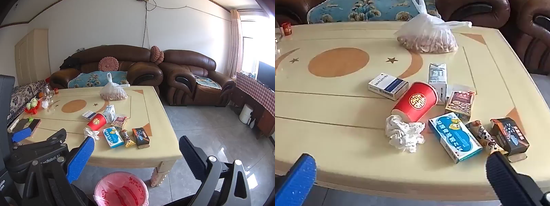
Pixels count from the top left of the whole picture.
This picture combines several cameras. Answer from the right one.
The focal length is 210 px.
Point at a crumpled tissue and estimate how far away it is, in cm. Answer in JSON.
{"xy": [404, 134], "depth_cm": 37.2}
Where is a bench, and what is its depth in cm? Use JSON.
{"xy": [341, 150], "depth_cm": 39.1}
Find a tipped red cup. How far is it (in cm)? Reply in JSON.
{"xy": [415, 103], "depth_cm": 41.3}
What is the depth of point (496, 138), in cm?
40.5
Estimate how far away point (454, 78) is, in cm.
57.5
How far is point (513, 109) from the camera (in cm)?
47.5
